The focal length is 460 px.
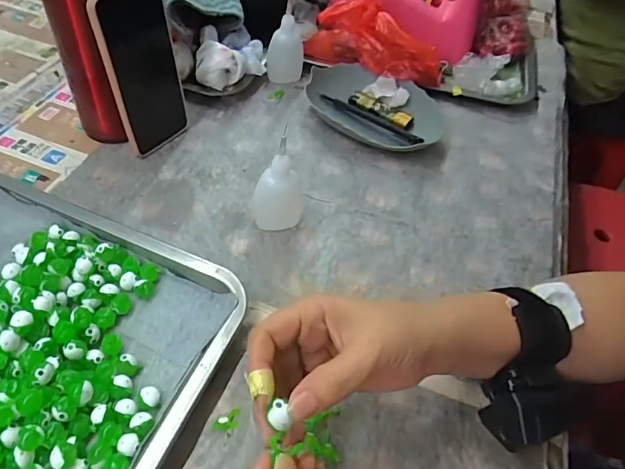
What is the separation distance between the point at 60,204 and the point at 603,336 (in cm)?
43.7

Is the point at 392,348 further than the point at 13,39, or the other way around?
the point at 13,39

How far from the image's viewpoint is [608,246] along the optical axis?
86.7cm

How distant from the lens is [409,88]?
554 millimetres

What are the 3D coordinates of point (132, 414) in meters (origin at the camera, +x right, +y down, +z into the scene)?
(-0.121, 0.121, 0.299)

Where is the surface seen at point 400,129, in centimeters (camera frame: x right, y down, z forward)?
(9.5, -11.7, 52.7)

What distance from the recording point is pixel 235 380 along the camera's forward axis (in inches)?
13.13

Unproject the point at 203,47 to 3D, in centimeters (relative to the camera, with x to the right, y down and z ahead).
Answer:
(-12.5, -21.3, 51.1)

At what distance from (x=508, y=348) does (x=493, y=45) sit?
45.6cm

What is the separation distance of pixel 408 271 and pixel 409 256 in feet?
0.058

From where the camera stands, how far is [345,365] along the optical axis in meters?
0.243

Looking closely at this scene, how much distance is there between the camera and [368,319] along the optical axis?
0.268 meters

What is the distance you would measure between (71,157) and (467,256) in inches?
16.01

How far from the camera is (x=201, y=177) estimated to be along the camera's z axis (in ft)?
1.530

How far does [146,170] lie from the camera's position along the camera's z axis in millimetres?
463

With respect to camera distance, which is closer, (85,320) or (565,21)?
(85,320)

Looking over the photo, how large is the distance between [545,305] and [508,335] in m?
0.037

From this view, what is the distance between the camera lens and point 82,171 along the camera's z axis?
45.1cm

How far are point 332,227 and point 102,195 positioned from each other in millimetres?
228

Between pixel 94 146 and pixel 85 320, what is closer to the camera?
pixel 85 320

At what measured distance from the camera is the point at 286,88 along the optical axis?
576 mm

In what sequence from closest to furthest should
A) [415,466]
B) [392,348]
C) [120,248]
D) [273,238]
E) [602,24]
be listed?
[392,348], [415,466], [120,248], [273,238], [602,24]

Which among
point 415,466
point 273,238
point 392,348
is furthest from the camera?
point 273,238
